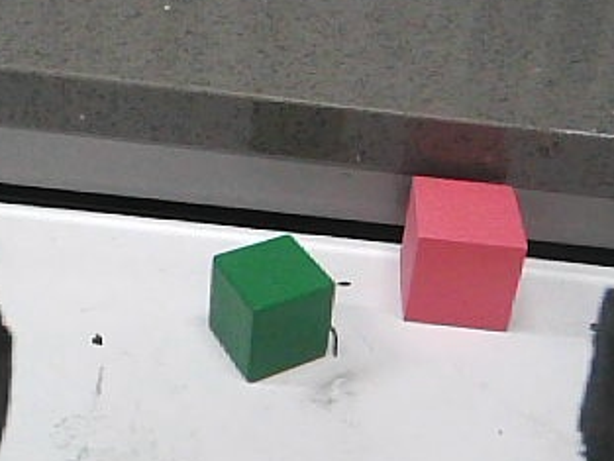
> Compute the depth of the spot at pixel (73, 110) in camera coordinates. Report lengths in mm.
567 mm
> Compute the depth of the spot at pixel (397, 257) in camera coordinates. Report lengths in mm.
596 mm
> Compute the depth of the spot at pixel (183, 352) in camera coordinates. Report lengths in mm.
517 mm
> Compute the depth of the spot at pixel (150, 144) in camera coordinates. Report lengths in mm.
578 mm
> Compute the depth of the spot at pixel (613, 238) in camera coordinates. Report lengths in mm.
593 mm
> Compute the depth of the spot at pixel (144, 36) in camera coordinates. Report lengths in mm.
601 mm
